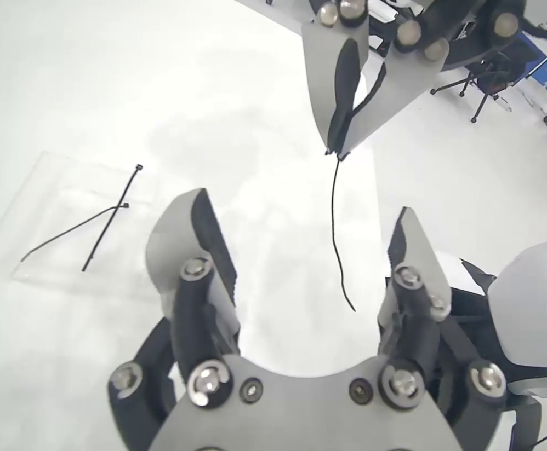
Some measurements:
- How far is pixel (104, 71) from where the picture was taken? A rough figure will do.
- 32 cm
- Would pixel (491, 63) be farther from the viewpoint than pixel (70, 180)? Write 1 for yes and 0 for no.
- 1
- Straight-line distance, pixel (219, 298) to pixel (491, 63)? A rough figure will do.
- 337 cm
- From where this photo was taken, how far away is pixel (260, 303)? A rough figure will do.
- 27 cm
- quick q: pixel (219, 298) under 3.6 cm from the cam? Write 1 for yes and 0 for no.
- 0
